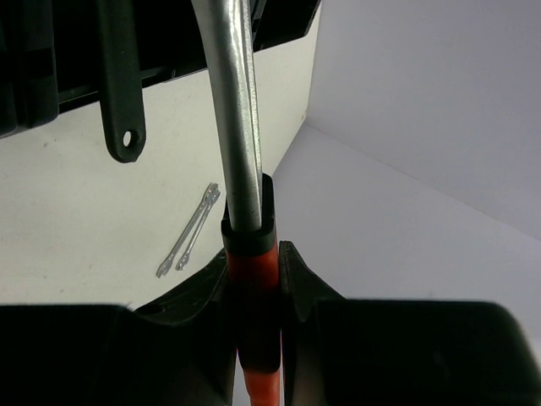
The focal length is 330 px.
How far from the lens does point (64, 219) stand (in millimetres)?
233

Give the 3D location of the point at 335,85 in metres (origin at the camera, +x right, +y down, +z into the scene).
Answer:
(0.139, -0.273, 0.733)

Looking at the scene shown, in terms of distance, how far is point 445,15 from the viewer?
448mm

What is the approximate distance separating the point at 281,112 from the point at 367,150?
15.26 inches

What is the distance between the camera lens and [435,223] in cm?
92.7

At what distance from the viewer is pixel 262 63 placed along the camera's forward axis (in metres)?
0.431

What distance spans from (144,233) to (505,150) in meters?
0.675

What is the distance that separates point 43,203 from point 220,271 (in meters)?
0.170

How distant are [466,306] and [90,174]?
25.3 centimetres

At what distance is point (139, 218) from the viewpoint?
335mm

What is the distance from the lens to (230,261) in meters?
0.094

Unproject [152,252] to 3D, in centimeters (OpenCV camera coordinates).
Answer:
(-14.9, 5.6, 40.8)

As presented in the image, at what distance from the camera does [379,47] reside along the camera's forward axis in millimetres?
565

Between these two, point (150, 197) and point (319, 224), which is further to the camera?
point (319, 224)

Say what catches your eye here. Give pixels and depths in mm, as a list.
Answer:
- red-handled wrench (239,127): 74 mm

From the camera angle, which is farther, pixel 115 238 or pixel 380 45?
pixel 380 45

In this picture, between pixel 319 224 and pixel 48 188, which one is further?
pixel 319 224

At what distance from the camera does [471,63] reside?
1.630ft
